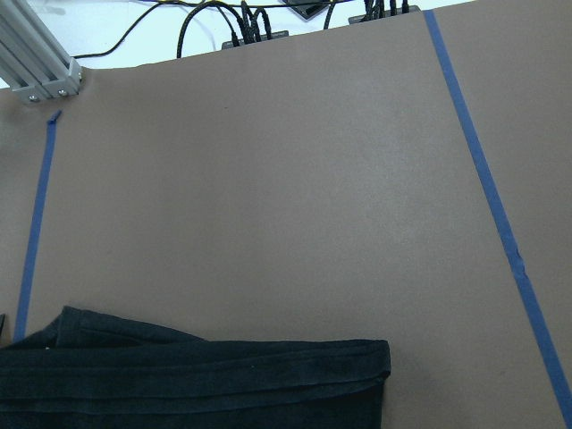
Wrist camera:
Relative to the camera, the point at 134,222 sits at a depth of 36.8 centimeters.
The point at 195,383 is at a depth of 29.9 centimeters.
Straight-line distance, the point at 134,222 to the point at 81,282: 6.6 centimeters.
The range from the camera to the point at 81,282 is 35.1 centimeters.
The distance between the lens and the point at 259,288 is 32.8 centimeters.
From where the picture was taken, the point at 452,258 is about 31.6 centimeters away.
The range from the camera to the point at 103,365 is 31.3 centimeters.
